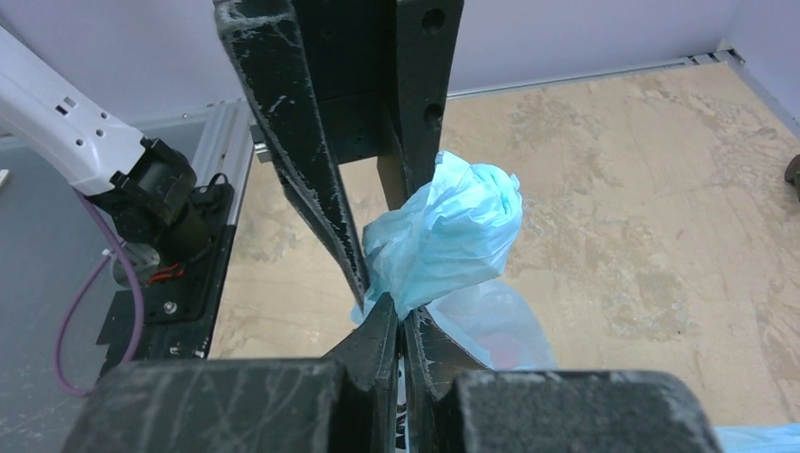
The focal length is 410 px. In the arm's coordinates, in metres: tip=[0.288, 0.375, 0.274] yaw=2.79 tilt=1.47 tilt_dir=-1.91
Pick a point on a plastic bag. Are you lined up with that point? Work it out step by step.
Plastic bag: at (437, 243)
Where the gripper would land if it went straight down: (402, 304)
Offset right in the image ≈ 0.015 m
Offset up in the image ≈ -0.013 m, ignoring height (the point only appears above the landing spot because of the viewpoint)
Image right, in the arm's axes = (cos(yaw), sin(yaw)) = (cos(2.79), sin(2.79)) = (-0.939, 0.344)
Image up, in the arm's axes = (-sin(yaw), cos(yaw)) = (-0.344, -0.939)
Move = offset right · image right + offset up · image up = 0.015 · (-0.939, 0.344) + (-0.013) · (-0.344, -0.939) = (-0.010, 0.017) m
Target = tip + move = (0.288, 0.375) + (-0.010, 0.017) = (0.278, 0.392) m
Length of the move = √((-0.010)² + 0.017²) = 0.01972 m
Lined up (within 0.02 m)? 0.01972 < 0.02, so yes
